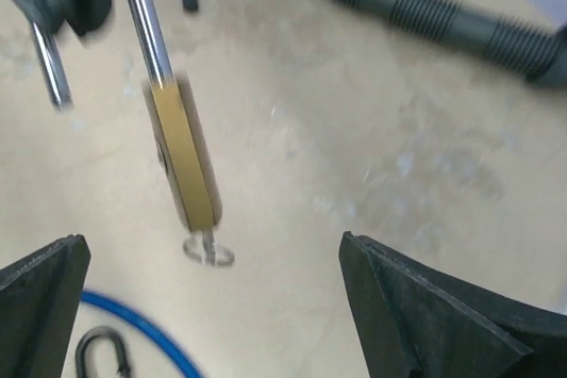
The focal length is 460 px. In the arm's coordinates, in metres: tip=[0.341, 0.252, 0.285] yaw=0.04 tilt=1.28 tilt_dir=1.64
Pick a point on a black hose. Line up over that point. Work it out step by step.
Black hose: pixel (561, 60)
Spot straight below the gripper: (248, 359)
Error right in the picture ≈ 0.301 m
Error up in the picture ≈ 0.234 m
Picture right, in the arm's axes = (cos(yaw), sin(yaw)) = (cos(0.04), sin(0.04)) = (0.999, 0.040)
Picture up, in the arm's axes = (-sin(yaw), cos(yaw)) = (-0.040, 0.999)
Move = error right × picture right + error up × picture up = 0.301 × (0.999, 0.040) + 0.234 × (-0.040, 0.999) = (0.291, 0.246) m
New position = tip + move = (0.341, 0.252) + (0.291, 0.246) = (0.632, 0.498) m
Distance to move = √(0.291² + 0.246²) = 0.381 m
Lined up already (within 0.02 m)? 0.381 ≥ 0.02, so no
